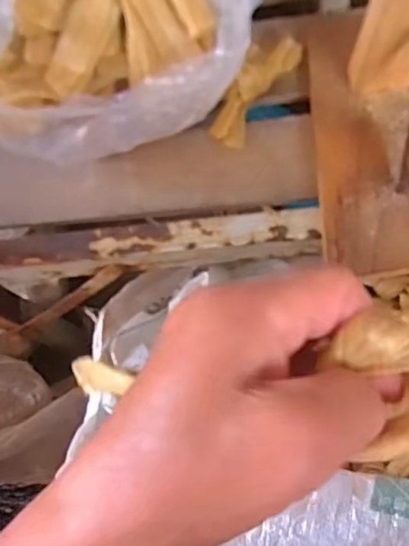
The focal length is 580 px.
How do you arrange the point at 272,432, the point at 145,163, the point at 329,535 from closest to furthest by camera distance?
the point at 272,432 < the point at 329,535 < the point at 145,163

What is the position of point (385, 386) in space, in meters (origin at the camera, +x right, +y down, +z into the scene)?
(0.057, 0.036, 0.175)

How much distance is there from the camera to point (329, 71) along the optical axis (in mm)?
394

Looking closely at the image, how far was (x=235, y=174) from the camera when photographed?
396mm

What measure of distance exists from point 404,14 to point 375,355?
206 mm

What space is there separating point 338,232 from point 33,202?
21.4 centimetres

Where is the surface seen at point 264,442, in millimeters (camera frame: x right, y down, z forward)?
(15, 43, 141)

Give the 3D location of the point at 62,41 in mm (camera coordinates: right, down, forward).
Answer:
(-86, -138, 379)

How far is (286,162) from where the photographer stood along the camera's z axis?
394 millimetres

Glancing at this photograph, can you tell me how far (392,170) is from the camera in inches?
14.58

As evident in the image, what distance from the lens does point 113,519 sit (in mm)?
145

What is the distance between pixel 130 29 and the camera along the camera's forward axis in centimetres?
37.2

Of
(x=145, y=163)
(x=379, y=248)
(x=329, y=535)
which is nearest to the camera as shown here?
(x=329, y=535)

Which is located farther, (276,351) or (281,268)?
(281,268)

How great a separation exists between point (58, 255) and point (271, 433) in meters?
0.286

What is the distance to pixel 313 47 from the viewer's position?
401 mm

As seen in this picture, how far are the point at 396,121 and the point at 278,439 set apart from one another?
29.1cm

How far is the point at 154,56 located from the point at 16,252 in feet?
0.511

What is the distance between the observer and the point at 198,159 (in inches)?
15.85

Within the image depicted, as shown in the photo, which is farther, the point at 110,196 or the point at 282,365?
the point at 110,196

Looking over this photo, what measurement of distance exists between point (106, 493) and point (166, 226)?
0.262 m

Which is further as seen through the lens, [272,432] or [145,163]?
[145,163]

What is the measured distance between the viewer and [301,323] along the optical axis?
0.545ft
